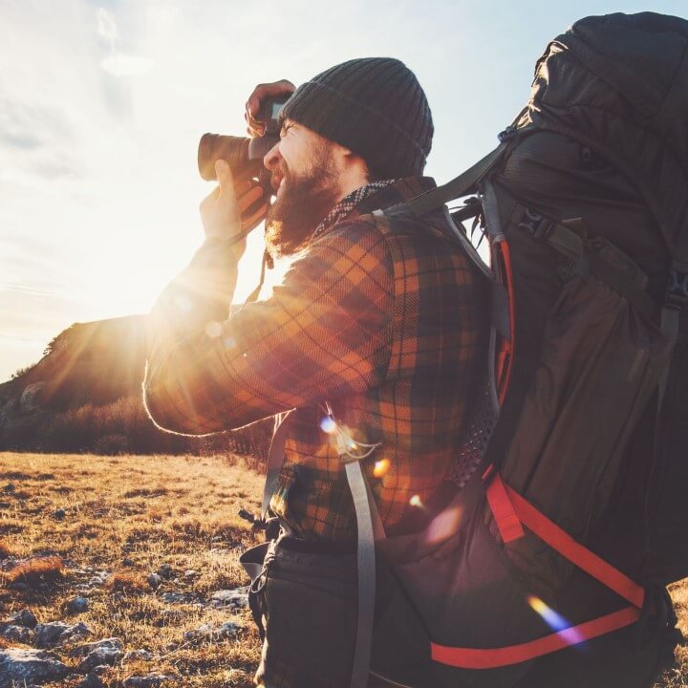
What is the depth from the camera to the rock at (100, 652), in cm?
414.5
